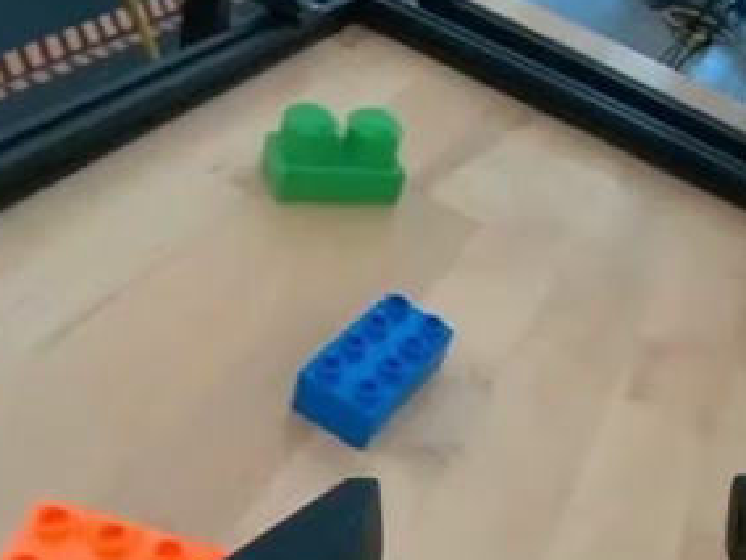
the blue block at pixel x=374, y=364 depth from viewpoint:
316 mm
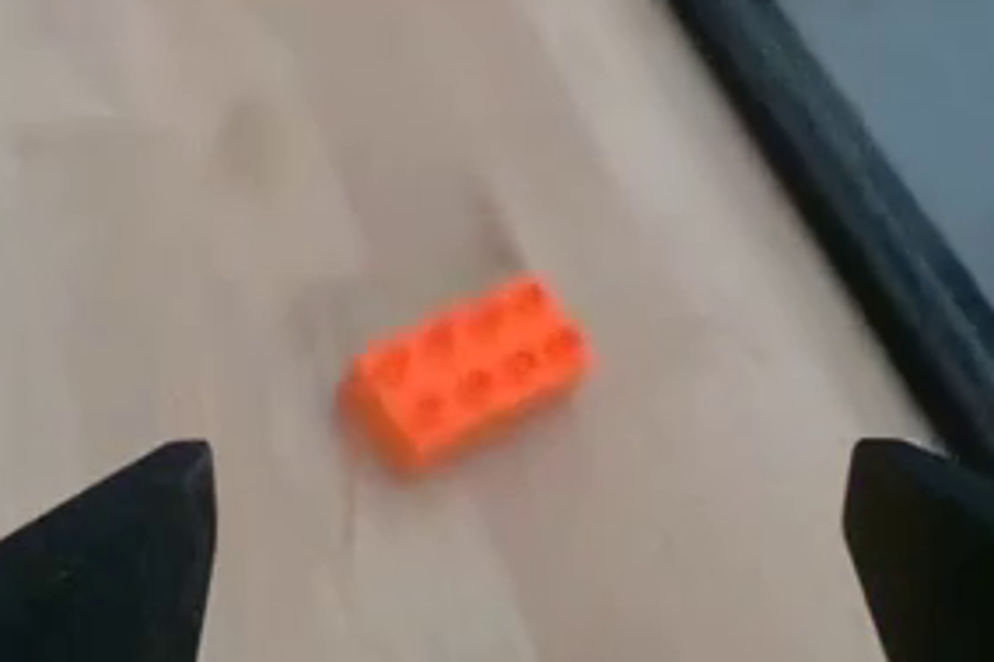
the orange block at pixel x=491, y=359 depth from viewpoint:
297 mm
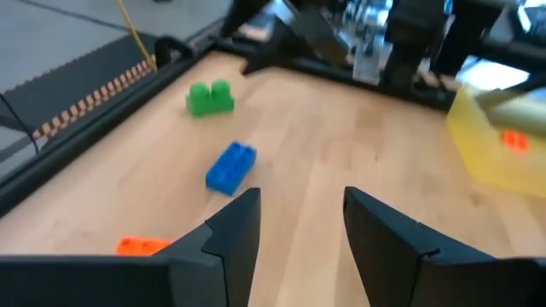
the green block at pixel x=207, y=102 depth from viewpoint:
387 mm
